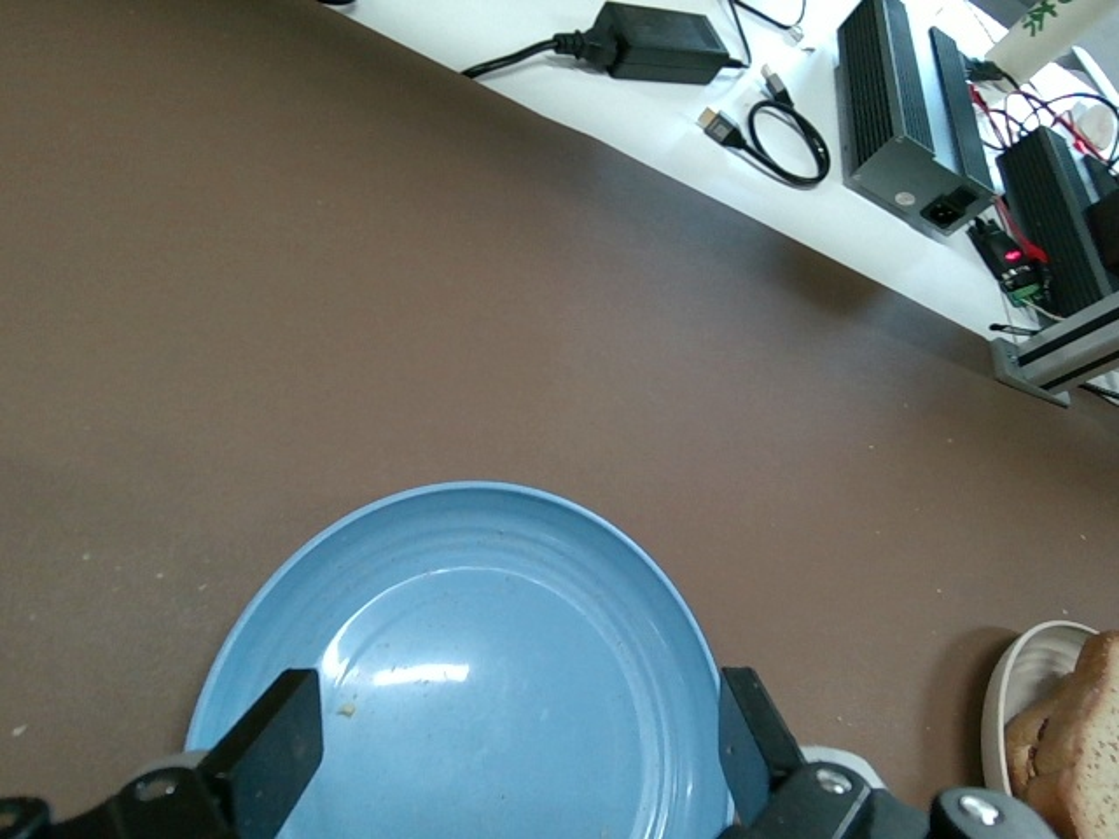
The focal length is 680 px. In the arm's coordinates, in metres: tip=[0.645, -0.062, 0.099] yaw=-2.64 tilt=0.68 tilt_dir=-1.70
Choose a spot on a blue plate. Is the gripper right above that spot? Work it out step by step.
Blue plate: pixel (518, 673)
Where the gripper would land: (420, 706)
Offset right in the image: about 0.039 m
Offset up in the image: about 0.011 m
Image right, in the arm's axes = (cos(yaw), sin(yaw)) = (cos(-2.64), sin(-2.64)) = (-0.877, -0.481)
Image up, in the arm's axes = (-sin(yaw), cos(yaw)) = (0.481, -0.877)
Move = offset right * image right + offset up * image up = 0.039 * (-0.877, -0.481) + 0.011 * (0.481, -0.877) = (-0.029, -0.028) m
New position = tip + move = (0.645, -0.062) + (-0.029, -0.028) = (0.616, -0.090) m
Length of the move = sqrt((-0.029)^2 + (-0.028)^2) = 0.040 m
Lined up (within 0.02 m)? 0.040 >= 0.02, so no
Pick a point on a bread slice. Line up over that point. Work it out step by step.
Bread slice: pixel (1070, 787)
Where the gripper would land: (420, 706)
Offset right in the image: about 0.312 m
Offset up in the image: about -0.038 m
Image right, in the arm's axes = (cos(yaw), sin(yaw)) = (cos(-2.64), sin(-2.64)) = (-0.877, -0.481)
Image up, in the arm's axes = (-sin(yaw), cos(yaw)) = (0.481, -0.877)
Move = offset right * image right + offset up * image up = 0.312 * (-0.877, -0.481) + (-0.038) * (0.481, -0.877) = (-0.292, -0.117) m
New position = tip + move = (0.645, -0.062) + (-0.292, -0.117) = (0.353, -0.179) m
Length of the move = sqrt((-0.292)^2 + (-0.117)^2) = 0.315 m
Lined up before moving (within 0.02 m)? 0.315 >= 0.02, so no
